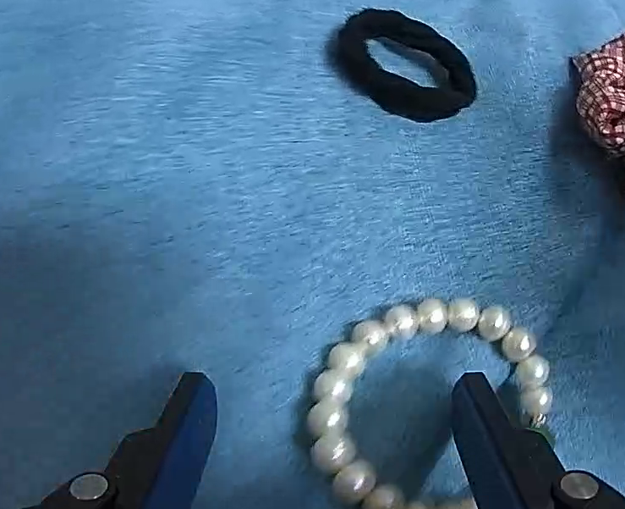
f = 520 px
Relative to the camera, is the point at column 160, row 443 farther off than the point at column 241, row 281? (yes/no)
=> No.
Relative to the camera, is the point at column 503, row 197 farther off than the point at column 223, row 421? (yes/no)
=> Yes.
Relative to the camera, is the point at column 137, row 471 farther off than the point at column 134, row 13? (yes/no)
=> No.
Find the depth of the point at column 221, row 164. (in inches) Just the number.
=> 5.9
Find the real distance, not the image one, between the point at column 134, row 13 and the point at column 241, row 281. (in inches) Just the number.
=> 4.4
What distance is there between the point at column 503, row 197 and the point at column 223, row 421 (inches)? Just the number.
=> 4.4
